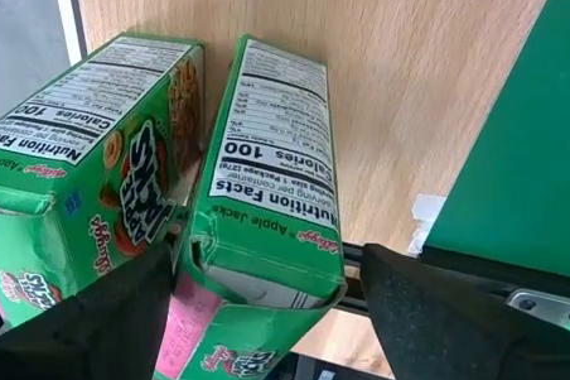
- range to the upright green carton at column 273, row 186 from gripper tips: 2 cm
